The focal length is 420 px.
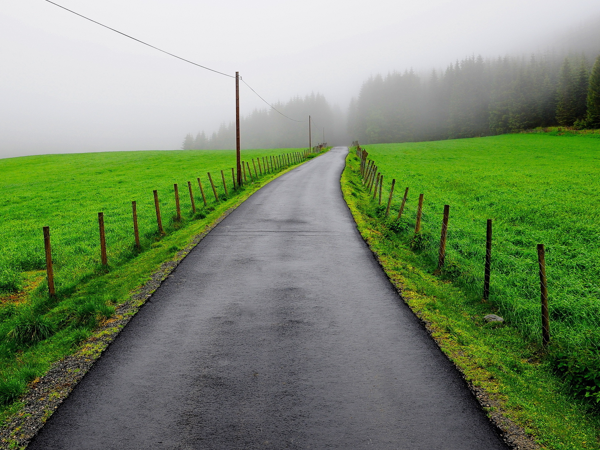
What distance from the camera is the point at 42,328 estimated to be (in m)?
6.89

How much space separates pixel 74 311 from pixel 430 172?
34.7 meters

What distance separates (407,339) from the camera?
6.66m

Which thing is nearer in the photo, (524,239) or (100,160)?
(524,239)

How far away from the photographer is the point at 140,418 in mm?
4456

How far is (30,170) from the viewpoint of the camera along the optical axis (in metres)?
43.8

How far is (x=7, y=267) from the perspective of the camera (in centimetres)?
1110

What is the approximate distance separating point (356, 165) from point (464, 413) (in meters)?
41.7

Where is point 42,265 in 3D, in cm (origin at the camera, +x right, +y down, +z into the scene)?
(-748, 118, 1161)

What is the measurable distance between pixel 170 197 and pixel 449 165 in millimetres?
30324

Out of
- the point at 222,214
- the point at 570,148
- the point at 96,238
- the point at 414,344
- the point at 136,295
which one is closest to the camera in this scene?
the point at 414,344

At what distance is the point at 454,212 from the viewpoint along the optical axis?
1969 centimetres

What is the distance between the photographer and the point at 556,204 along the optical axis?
67.3 feet

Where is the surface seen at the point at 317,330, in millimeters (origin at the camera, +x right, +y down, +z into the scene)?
(263, 1690, 6845)

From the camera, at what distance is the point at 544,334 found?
22.0 ft

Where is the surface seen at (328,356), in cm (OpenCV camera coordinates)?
(39, 184, 597)

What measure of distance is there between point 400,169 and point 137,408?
1454 inches

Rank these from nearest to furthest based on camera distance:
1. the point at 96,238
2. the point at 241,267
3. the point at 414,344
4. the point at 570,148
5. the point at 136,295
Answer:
the point at 414,344
the point at 136,295
the point at 241,267
the point at 96,238
the point at 570,148

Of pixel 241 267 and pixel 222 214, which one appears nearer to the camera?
pixel 241 267

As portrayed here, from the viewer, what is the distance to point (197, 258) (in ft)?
36.0

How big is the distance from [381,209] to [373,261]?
25.2ft

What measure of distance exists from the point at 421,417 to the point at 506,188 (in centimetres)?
2479

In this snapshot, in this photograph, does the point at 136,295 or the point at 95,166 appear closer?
the point at 136,295
